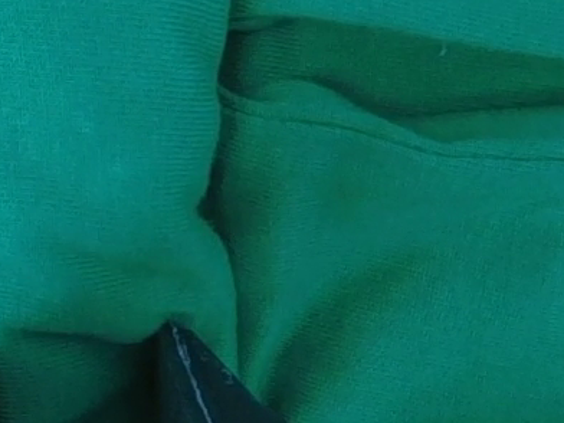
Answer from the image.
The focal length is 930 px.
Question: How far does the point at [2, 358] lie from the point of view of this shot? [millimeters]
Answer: It's 122 mm away.

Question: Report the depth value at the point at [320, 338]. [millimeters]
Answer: Its depth is about 150 mm.

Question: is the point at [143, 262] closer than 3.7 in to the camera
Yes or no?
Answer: No

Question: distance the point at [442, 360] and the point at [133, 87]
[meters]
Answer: approx 0.065 m

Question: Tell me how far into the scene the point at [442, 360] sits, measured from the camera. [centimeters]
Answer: Looks like 15.1 cm.

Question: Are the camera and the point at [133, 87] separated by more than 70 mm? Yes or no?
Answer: Yes

